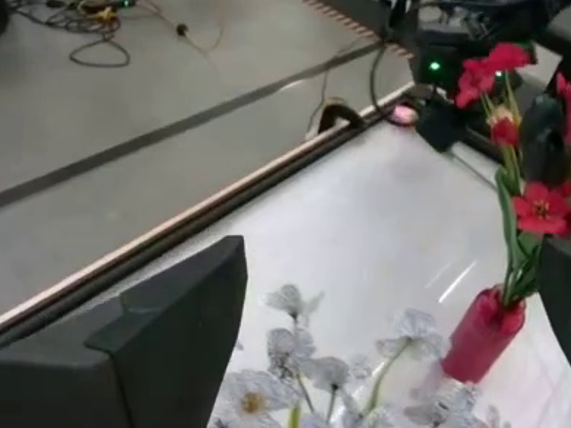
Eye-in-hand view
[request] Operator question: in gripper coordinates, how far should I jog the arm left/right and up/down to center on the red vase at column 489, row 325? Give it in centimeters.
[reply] 12.0 cm right / 23.6 cm down
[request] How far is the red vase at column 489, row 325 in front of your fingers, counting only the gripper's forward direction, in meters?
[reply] 0.281 m
